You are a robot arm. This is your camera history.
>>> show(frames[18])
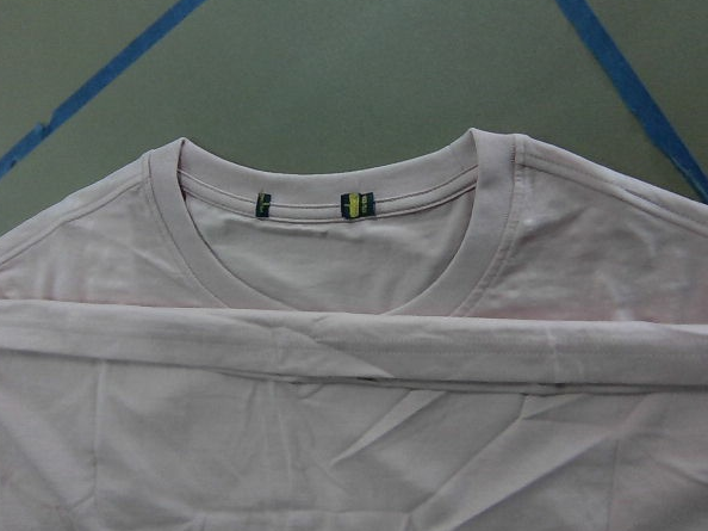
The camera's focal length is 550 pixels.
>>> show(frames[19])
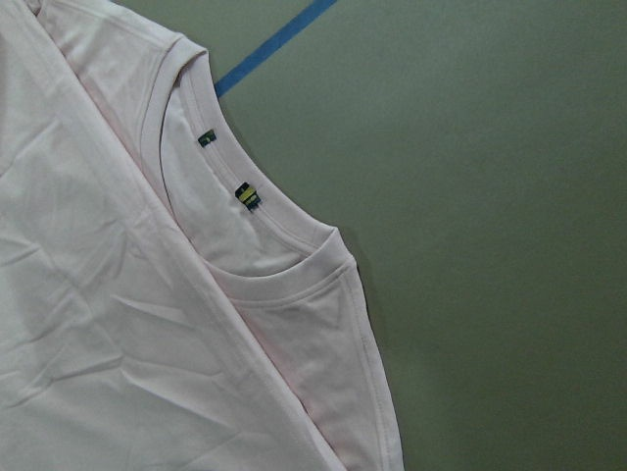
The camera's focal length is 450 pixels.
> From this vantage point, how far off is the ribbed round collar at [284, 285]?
11.1 inches
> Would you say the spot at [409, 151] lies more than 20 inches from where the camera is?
No
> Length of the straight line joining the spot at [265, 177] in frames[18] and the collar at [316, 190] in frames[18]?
1.1 inches
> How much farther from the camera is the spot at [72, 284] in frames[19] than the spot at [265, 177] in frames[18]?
2.3 inches
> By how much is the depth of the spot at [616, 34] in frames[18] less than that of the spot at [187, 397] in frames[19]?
2.6 inches
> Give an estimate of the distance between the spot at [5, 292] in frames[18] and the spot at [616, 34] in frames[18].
14.1 inches
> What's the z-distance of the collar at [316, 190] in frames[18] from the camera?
10.9 inches
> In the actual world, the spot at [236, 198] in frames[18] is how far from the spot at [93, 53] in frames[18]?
4.7 inches
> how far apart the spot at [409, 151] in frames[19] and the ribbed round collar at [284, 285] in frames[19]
4.3 inches
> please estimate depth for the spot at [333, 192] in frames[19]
10.7 inches
